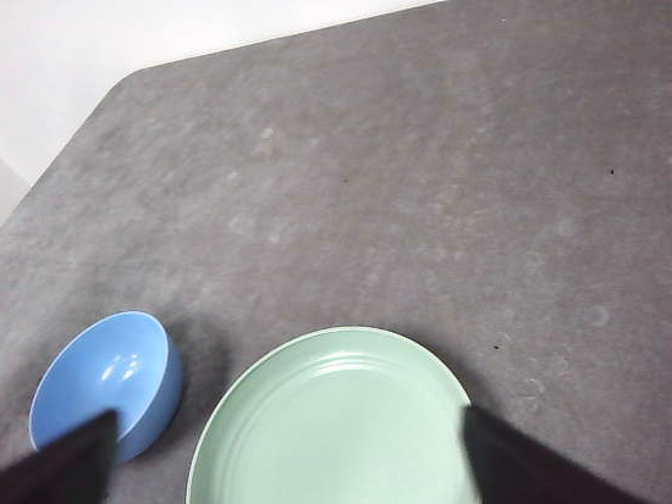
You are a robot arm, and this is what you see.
Q: How far vertically does the green plate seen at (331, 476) sit from the gripper's forward line, in the gripper's own frame?
A: Around 17.0 centimetres down, I think.
Q: From the wrist camera view, how far is the blue bowl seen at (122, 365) from the fingertips?
A: That's about 40.8 centimetres.
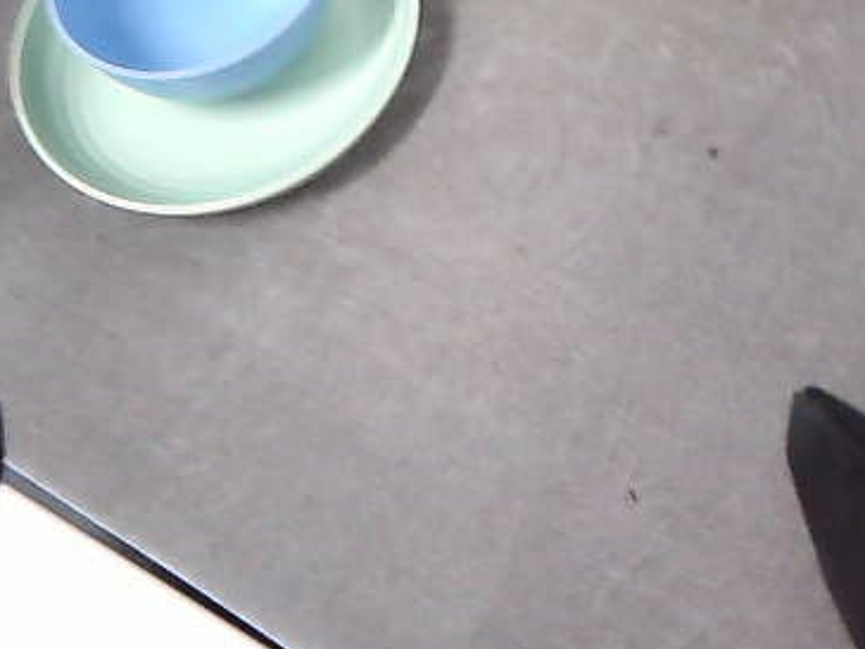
Q: From the wrist camera view, how far is the green plate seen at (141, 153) from the fingertips?
A: That's about 40.4 centimetres.
